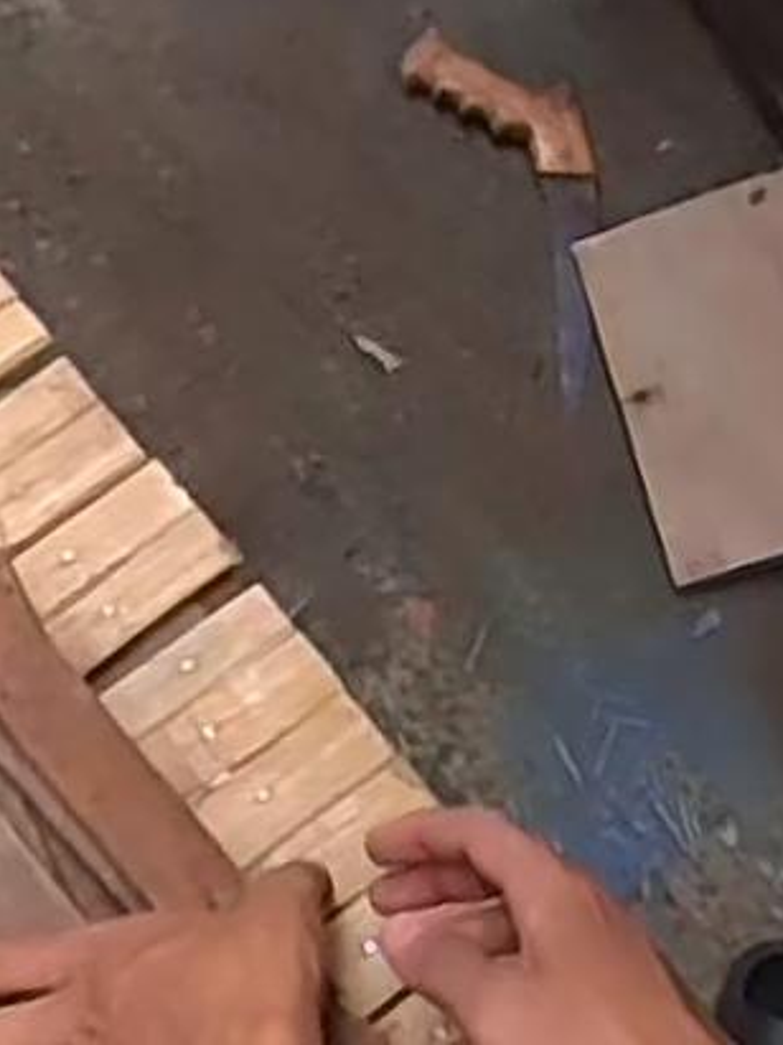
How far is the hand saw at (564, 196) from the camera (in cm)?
116.8
